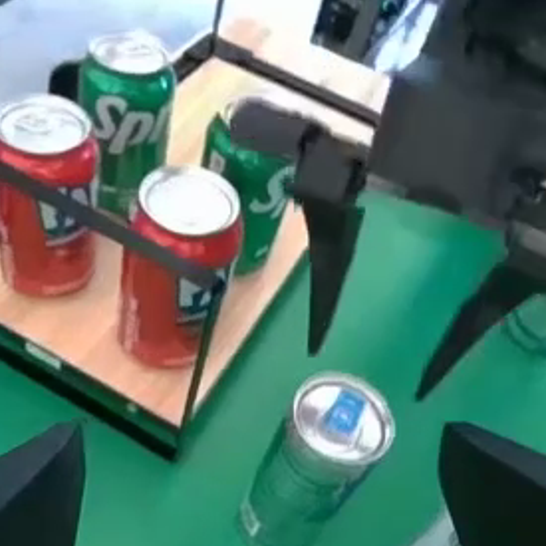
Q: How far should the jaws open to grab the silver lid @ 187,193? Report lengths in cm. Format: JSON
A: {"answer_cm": 5.3}
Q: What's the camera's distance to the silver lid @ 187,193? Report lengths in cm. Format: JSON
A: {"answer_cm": 35.6}
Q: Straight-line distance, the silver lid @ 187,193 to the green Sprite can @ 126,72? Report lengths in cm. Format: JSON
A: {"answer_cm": 11.9}
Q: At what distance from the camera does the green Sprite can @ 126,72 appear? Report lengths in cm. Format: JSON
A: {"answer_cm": 41.7}
